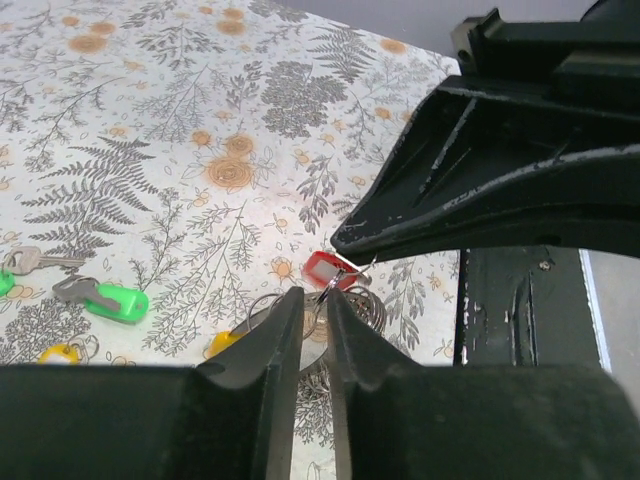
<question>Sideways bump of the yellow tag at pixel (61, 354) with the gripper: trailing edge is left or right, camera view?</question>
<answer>Right</answer>
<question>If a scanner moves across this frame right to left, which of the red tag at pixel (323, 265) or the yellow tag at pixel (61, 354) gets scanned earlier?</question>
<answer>The red tag</answer>
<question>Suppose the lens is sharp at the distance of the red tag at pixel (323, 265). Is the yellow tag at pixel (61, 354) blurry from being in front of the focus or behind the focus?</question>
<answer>Behind the focus</answer>
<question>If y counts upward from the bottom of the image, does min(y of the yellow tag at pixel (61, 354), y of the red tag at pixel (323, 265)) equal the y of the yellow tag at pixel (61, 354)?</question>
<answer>Yes</answer>
